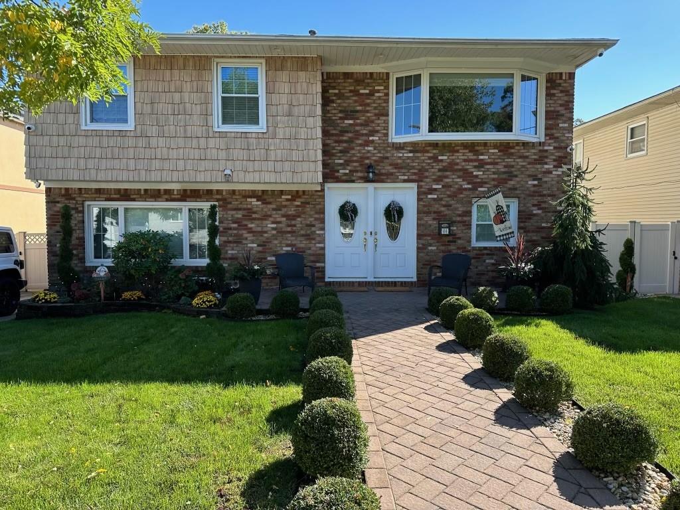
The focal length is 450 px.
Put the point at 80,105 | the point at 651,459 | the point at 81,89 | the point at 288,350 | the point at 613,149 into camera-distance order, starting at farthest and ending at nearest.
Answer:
the point at 613,149 → the point at 80,105 → the point at 288,350 → the point at 81,89 → the point at 651,459

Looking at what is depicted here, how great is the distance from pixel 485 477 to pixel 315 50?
8.71 meters

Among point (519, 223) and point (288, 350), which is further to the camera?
point (519, 223)

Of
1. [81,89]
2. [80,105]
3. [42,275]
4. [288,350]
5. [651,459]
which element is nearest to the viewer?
[651,459]

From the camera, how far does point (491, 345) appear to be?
15.9 feet

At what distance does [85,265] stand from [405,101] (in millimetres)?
8364

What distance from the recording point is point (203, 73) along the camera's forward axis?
9625 mm

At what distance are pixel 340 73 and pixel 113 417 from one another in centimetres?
884

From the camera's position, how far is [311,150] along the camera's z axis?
382 inches

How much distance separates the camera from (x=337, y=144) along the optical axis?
10.4 m

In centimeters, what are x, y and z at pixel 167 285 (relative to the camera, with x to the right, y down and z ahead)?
(-346, 62, 895)

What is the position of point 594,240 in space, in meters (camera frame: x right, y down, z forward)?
(5.12, -0.29, 8.95)

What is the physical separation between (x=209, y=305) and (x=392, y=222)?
471cm

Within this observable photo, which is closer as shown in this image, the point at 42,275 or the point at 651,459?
the point at 651,459

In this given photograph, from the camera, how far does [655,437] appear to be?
2.95 metres

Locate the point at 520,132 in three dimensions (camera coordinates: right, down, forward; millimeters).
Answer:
(4203, -2845, 10344)

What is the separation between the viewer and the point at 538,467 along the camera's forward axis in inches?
121

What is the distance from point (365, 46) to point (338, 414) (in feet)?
26.8

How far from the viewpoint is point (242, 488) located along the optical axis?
2.83 m

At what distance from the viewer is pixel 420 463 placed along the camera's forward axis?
123 inches

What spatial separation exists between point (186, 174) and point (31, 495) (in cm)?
780

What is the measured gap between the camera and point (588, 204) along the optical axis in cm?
890

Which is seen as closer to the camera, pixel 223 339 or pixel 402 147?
pixel 223 339
